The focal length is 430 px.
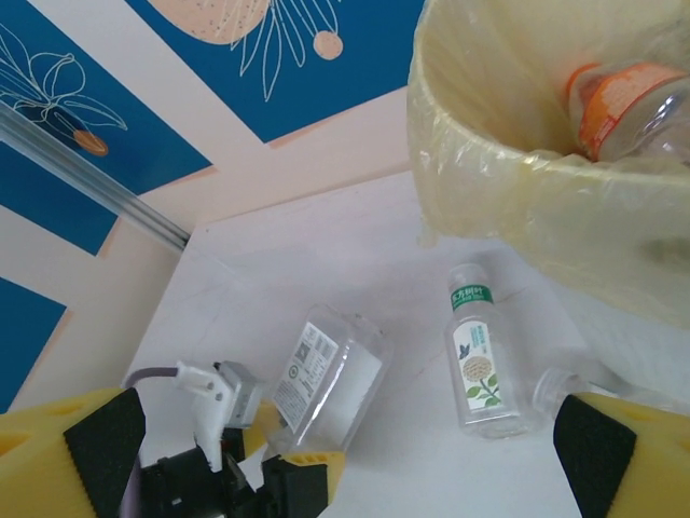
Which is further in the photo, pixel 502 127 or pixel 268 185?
pixel 268 185

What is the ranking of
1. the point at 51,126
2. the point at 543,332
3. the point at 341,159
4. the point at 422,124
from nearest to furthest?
the point at 422,124
the point at 543,332
the point at 341,159
the point at 51,126

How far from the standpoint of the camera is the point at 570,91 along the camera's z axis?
0.279 m

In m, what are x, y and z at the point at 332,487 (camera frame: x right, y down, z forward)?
(-0.008, 0.187, 0.346)

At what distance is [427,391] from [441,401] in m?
0.019

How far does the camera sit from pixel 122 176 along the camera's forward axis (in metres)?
0.817

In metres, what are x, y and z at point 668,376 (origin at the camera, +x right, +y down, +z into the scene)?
(0.196, 0.070, 0.252)

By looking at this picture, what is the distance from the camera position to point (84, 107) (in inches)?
26.31

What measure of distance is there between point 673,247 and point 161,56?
0.605 meters

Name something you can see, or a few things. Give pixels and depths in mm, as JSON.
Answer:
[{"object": "orange-labelled bottle", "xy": [620, 103], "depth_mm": 226}, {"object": "pale yellow bin", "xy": [507, 183], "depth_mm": 147}, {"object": "white printed label", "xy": [305, 376], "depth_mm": 375}, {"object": "green-labelled bottle", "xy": [480, 357], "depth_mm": 357}]

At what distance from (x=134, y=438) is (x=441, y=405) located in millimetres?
369

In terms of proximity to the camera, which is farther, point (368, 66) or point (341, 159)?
point (341, 159)

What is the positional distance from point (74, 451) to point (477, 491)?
0.367 m

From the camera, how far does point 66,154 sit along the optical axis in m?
0.774

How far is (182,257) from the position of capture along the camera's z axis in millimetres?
893

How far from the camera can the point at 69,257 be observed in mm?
781

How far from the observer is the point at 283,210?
2.505 ft

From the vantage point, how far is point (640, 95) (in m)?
0.219
